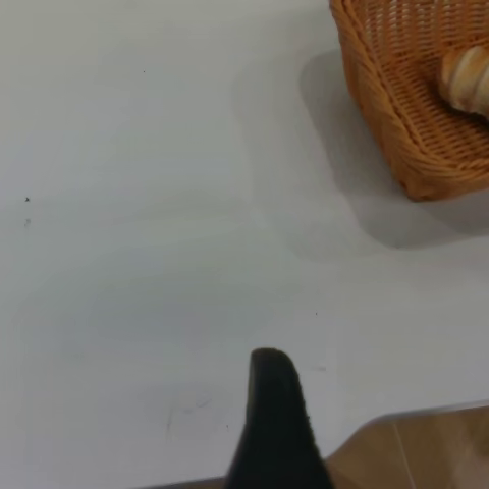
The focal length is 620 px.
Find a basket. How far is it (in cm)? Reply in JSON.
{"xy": [394, 41], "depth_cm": 52.9}
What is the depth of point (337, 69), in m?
0.559
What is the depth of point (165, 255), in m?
0.477
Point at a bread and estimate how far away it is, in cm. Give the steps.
Location: (465, 68)
Edge pixels: (463, 50), (463, 110)
Size in pixels = 110 - 50 = 60 px
Physical size: about 4.6 cm
Depth = focal length * physical size / size in pixels = 620 * 4.6 / 60 = 47.5 cm
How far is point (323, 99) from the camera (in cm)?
54.5
